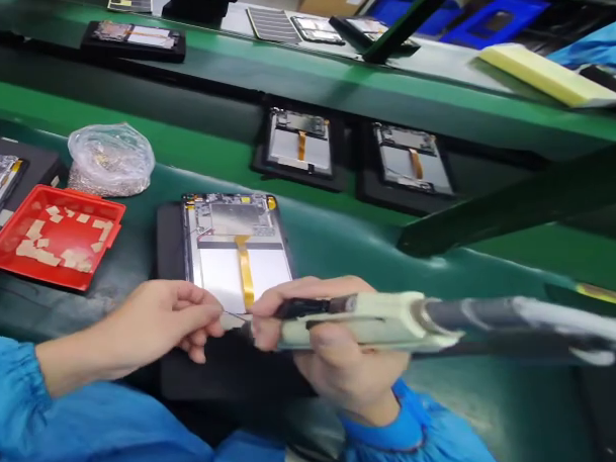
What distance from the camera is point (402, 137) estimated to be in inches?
29.18

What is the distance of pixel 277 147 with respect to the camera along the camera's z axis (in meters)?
0.589

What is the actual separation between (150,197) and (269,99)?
0.422m

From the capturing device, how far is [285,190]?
0.562m

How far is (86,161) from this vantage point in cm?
37.1

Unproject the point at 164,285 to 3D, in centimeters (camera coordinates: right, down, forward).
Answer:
(-11.5, 6.8, 27.8)

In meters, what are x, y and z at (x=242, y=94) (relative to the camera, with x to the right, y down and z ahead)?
(-0.110, -0.387, 0.675)

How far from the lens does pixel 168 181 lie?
46.1 cm

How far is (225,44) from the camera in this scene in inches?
29.30

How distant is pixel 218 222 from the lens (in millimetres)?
393

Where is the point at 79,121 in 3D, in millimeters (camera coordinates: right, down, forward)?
(-350, -237, 422)

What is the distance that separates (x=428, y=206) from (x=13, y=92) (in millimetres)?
742

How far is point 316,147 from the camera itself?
0.632 m

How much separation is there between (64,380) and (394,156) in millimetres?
661

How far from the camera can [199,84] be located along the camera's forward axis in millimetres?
641
